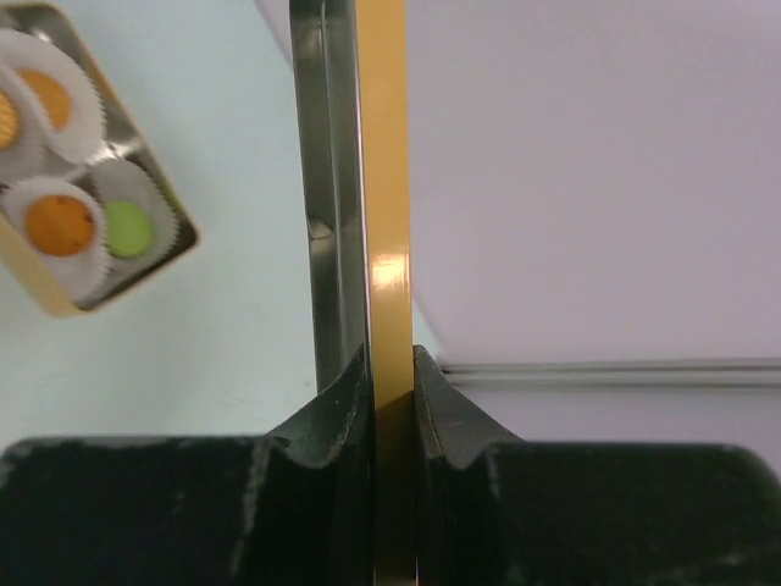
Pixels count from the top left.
gripper aperture needed for the green cookie at (131,231)? In centimeters, please. About 3.4 centimetres.
